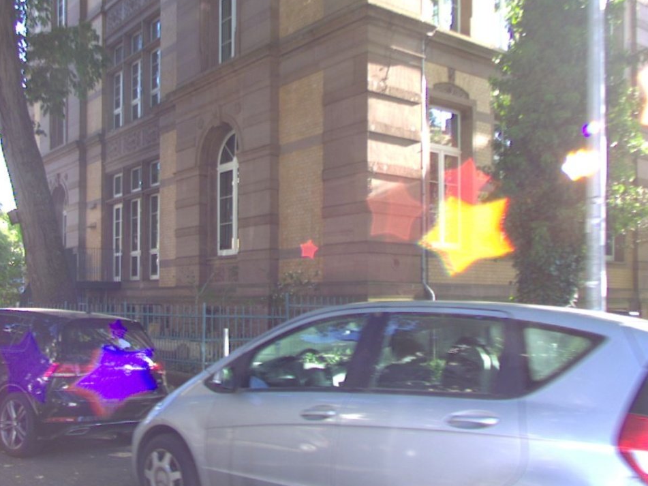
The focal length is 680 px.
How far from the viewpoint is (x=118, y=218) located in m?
22.1

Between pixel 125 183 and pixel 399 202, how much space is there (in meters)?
10.7

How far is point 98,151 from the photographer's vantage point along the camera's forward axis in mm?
22193

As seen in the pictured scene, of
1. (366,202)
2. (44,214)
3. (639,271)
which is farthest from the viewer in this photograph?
(639,271)

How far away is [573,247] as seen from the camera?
33.1ft

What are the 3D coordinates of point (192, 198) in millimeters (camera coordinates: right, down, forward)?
(-3367, -1123, 17157)

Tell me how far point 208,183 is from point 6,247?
5041 centimetres

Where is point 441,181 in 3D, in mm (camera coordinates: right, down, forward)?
(2390, -1241, 15041)

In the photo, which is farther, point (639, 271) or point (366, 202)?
point (639, 271)

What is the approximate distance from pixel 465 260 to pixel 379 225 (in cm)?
280

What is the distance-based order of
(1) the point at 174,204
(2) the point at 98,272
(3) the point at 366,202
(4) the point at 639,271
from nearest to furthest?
(3) the point at 366,202, (1) the point at 174,204, (4) the point at 639,271, (2) the point at 98,272

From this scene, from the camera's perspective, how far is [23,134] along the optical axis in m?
14.5

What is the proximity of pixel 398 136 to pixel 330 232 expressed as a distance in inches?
85.7

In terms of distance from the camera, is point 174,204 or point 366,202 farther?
point 174,204

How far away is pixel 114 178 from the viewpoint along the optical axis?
72.1 ft

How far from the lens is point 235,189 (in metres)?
16.6

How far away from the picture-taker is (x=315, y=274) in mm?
13993

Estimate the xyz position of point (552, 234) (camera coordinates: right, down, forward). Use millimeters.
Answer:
(2960, -86, 9674)

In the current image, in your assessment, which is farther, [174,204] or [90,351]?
[174,204]

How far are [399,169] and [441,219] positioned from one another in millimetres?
1996

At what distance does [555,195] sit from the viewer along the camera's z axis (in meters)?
10.2

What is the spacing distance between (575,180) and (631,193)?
0.94 m

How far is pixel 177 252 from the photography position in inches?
691
